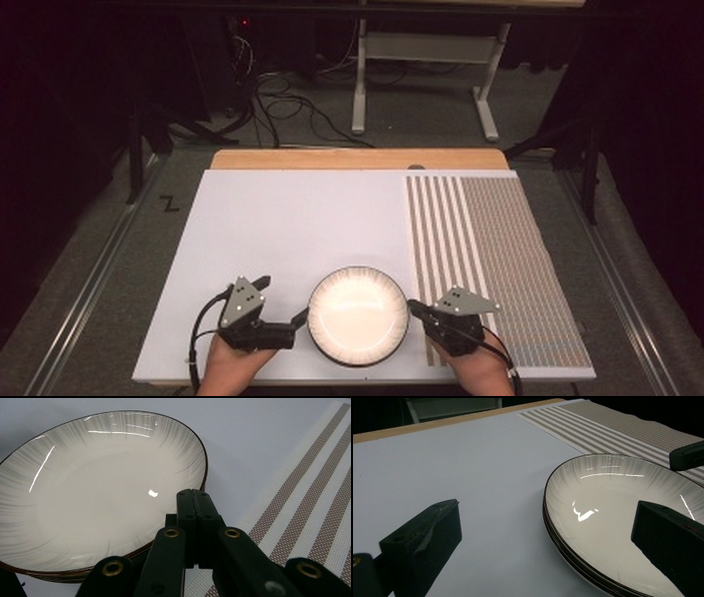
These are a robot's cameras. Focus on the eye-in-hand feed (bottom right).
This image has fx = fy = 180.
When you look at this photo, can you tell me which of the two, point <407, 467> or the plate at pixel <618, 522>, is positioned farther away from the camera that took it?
point <407, 467>
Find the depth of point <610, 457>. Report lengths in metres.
0.245
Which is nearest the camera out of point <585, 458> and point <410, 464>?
point <585, 458>
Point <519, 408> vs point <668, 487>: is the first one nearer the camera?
no
